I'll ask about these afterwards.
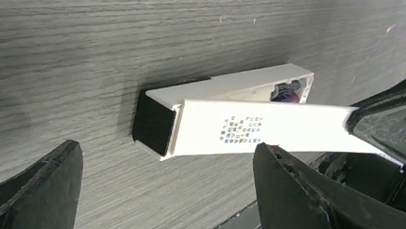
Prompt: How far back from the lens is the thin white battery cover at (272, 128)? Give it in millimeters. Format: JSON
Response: {"estimate_mm": 216}

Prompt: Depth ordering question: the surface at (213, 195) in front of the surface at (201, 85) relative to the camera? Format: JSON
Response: {"estimate": false}

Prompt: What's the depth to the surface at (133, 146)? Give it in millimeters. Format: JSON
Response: {"estimate_mm": 205}

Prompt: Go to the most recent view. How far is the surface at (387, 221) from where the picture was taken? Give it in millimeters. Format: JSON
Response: {"estimate_mm": 74}

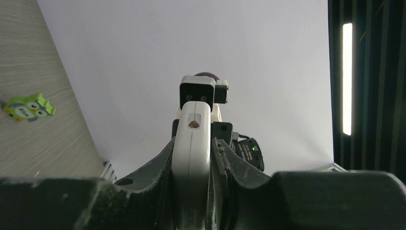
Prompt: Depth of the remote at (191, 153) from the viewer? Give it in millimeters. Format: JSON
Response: {"estimate_mm": 94}

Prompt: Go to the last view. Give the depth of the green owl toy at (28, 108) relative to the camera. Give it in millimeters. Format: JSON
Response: {"estimate_mm": 394}

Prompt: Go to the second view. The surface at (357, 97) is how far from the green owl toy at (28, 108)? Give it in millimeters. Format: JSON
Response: {"estimate_mm": 2610}

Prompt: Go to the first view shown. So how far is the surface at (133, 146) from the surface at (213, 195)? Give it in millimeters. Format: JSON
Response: {"estimate_mm": 114}

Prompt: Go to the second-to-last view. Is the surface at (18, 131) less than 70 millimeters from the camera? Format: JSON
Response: {"estimate": false}

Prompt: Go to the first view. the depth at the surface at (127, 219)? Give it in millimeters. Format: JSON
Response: {"estimate_mm": 229}

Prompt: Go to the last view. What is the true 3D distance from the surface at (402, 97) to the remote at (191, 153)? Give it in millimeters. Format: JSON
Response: {"estimate_mm": 2295}

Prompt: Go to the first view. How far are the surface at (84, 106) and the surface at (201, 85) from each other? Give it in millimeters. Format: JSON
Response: {"estimate_mm": 66}

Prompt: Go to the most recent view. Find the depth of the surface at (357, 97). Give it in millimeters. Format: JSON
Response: {"estimate_mm": 2124}

